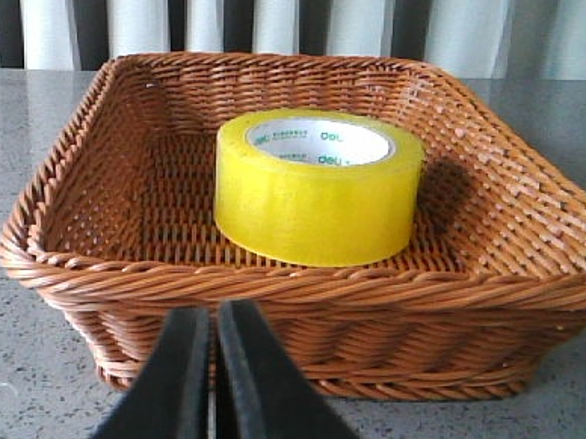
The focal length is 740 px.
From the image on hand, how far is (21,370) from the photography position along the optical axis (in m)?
0.30

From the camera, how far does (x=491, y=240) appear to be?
381 millimetres

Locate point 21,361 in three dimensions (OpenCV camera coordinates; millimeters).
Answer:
(-115, 60, 311)

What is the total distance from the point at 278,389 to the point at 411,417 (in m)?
0.23

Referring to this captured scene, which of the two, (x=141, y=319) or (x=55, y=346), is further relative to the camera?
(x=55, y=346)

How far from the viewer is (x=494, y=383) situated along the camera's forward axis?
30.6cm

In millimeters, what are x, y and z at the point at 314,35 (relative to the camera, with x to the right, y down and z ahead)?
(24, -198, 788)

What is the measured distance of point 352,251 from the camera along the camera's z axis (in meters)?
0.38

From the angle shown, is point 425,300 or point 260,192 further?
point 260,192

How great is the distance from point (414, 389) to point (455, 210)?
0.15 meters

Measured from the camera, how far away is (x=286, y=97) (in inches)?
21.61

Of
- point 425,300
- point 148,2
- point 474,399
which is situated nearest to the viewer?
point 425,300

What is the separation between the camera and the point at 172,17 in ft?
2.47

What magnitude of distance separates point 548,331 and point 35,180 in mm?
216

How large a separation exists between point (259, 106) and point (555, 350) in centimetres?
28.3

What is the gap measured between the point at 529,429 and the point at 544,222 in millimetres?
96

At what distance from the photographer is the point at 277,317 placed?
26.3 cm

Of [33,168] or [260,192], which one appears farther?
[33,168]

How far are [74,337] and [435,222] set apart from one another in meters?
0.21

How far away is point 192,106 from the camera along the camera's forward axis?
0.54m

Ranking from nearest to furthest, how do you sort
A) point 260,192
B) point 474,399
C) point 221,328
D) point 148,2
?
point 221,328 < point 474,399 < point 260,192 < point 148,2

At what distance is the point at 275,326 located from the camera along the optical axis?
10.77 inches

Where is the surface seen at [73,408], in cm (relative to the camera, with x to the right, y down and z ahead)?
(-8.5, 7.3, 28.8)
